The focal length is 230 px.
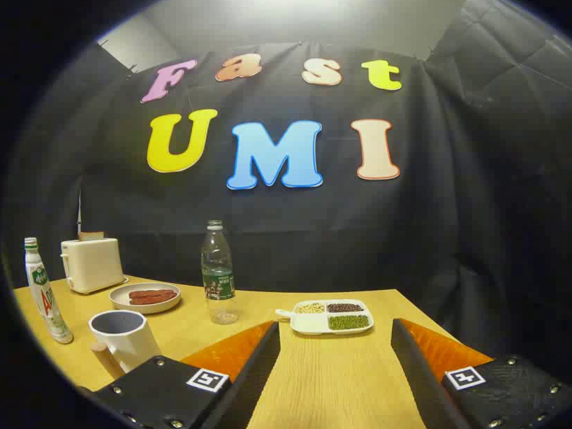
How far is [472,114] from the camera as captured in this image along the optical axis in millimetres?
554

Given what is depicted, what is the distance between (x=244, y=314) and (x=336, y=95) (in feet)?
3.203

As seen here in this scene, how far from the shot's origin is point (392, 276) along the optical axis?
75.9cm

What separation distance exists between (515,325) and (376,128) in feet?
3.173

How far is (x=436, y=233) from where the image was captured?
72.3 cm

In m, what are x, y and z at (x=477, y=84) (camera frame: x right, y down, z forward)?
(0.629, -0.586, 0.471)

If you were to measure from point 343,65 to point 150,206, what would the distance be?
3.673 feet

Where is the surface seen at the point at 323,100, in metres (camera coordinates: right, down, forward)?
(0.129, -0.562, 0.859)

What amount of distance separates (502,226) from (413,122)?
606 millimetres

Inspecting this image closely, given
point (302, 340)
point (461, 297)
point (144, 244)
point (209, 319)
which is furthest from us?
point (144, 244)

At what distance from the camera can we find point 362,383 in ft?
0.605

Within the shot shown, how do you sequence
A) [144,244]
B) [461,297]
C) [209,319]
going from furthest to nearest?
[144,244] > [461,297] > [209,319]

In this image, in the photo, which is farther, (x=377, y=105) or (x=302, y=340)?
(x=377, y=105)

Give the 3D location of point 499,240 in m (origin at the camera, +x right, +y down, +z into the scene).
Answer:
(0.652, 0.076, 0.479)

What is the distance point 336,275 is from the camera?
0.775 metres

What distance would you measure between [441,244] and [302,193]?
1.884 ft

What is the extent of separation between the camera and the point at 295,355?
26.6 cm

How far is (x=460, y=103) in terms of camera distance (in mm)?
602

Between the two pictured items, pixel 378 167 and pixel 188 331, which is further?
pixel 378 167

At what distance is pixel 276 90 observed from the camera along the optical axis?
86.8 cm

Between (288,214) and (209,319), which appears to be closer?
(209,319)

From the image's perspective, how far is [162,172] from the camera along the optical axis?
2.719 feet

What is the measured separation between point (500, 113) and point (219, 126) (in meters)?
1.021
